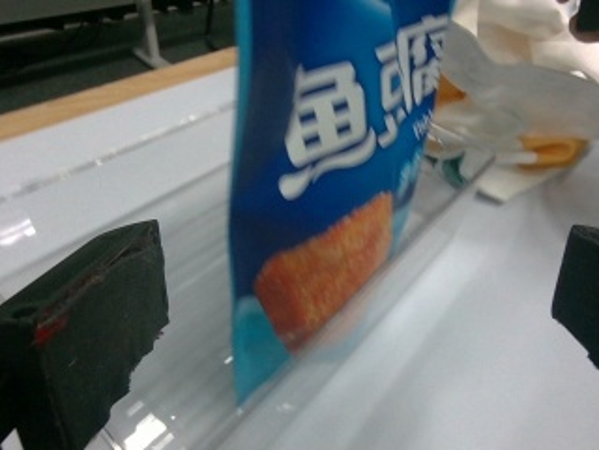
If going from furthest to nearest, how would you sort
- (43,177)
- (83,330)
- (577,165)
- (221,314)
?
(577,165) > (43,177) > (221,314) > (83,330)

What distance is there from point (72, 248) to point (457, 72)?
0.984 feet

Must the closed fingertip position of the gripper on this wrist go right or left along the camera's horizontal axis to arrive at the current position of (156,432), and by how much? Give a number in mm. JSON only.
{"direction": "left", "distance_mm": 85}

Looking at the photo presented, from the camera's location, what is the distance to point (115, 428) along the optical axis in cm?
20.0

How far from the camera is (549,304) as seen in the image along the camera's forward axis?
0.273 metres

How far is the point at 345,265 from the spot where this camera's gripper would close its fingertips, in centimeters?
6.5

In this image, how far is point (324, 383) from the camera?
0.223 meters

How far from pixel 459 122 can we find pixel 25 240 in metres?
0.337

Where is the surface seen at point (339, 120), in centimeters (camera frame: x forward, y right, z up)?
(14.0, 1.4, 3.6)

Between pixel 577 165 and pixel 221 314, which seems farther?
pixel 577 165

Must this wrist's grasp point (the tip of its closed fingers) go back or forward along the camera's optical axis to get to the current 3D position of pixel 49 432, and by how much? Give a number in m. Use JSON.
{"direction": "back", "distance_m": 0.050}

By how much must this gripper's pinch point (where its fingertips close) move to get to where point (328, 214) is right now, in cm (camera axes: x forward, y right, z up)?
(4.3, -0.5, 1.2)

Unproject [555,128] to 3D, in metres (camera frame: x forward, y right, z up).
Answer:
(0.323, 0.211, 0.080)

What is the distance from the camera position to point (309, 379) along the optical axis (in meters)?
0.224

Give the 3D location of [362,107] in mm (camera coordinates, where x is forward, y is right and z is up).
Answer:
(147, 23, 42)

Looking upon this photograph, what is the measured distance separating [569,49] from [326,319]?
17.25 inches

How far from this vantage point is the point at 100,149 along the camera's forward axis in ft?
1.165

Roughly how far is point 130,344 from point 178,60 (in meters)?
1.957

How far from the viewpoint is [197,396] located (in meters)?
0.213

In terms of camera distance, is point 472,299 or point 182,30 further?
point 182,30

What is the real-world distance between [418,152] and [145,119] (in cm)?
29.0

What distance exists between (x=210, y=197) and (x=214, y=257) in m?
0.062

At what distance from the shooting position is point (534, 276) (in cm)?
29.0

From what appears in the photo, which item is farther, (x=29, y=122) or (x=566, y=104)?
(x=29, y=122)

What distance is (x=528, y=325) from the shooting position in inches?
10.22

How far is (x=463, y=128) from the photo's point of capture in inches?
13.23

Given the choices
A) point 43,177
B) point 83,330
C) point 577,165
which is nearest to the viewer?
point 83,330
